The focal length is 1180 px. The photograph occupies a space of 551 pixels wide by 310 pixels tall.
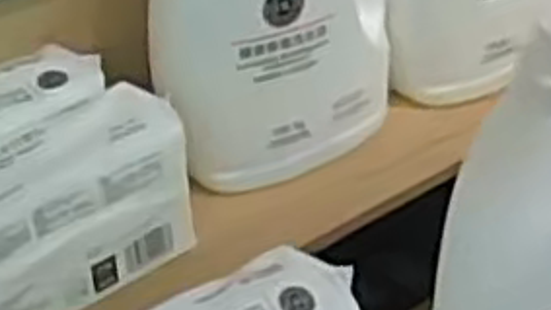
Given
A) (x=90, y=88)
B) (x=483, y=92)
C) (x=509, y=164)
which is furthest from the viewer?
(x=483, y=92)

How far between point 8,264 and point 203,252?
152 mm

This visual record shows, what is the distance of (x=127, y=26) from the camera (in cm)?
88.1

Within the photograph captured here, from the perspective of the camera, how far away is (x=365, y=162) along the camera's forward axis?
909 millimetres

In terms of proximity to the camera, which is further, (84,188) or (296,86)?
(296,86)

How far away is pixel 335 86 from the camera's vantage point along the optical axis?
0.863 m

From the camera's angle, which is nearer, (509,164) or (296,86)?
(509,164)

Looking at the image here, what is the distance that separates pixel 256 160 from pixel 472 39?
20.9 cm

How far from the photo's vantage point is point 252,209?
0.847m

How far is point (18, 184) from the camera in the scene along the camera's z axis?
28.38 inches

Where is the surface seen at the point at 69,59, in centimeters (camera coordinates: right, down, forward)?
(-14.6, -6.7, 83.3)

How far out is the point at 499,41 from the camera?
94.9 centimetres

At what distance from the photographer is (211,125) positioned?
2.716ft

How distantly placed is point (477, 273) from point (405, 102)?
0.761 ft

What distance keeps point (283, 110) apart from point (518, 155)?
7.46 inches

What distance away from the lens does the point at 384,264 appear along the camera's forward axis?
1.294 metres

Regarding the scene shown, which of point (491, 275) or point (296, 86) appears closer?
point (491, 275)

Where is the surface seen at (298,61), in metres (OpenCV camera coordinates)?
(0.017, -0.066, 0.829)

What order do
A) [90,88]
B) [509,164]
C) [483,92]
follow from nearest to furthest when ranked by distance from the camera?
1. [509,164]
2. [90,88]
3. [483,92]

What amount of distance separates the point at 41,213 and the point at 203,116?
0.148m

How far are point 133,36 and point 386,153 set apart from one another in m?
0.215

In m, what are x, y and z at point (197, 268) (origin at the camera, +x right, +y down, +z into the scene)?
(-0.054, 0.078, 0.814)

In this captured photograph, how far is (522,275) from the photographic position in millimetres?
749
